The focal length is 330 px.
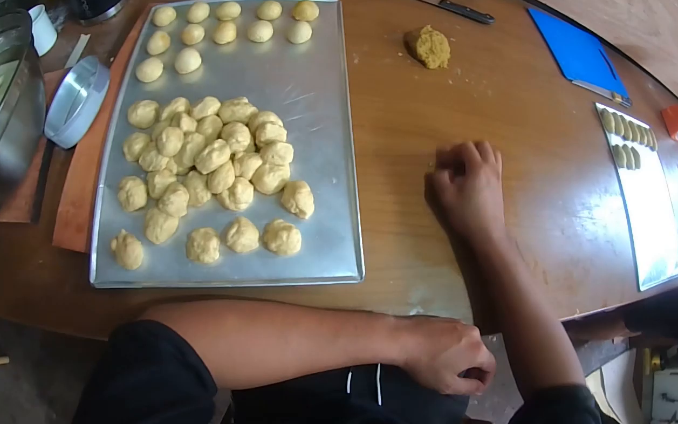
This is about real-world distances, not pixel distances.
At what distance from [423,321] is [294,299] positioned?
147 millimetres

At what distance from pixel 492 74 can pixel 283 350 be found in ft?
1.882

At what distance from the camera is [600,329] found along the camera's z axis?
0.918m

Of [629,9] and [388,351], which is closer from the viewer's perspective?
[388,351]

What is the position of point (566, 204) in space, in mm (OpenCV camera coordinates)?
(399, -17, 488)

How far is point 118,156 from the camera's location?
0.349 meters

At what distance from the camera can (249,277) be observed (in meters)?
0.343

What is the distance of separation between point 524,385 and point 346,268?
0.884 ft

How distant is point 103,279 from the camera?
305 mm

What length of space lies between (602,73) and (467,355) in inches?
34.96

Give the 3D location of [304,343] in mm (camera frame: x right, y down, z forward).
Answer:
(-33, 121, 289)

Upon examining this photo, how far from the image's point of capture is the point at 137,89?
381 millimetres

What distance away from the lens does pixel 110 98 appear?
1.214 feet

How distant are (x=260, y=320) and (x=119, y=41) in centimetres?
50.9

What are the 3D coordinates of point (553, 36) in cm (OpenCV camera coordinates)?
(53.9, -46.3, 63.4)

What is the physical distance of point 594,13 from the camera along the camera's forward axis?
0.611 meters

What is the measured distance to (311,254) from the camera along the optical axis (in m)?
0.364

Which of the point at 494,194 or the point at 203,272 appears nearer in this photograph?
the point at 203,272

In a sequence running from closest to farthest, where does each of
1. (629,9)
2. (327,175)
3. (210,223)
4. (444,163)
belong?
(210,223) → (327,175) → (444,163) → (629,9)

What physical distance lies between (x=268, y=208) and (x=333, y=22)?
32.0 centimetres

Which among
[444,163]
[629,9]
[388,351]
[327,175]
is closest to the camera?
[388,351]

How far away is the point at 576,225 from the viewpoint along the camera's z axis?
0.482 m
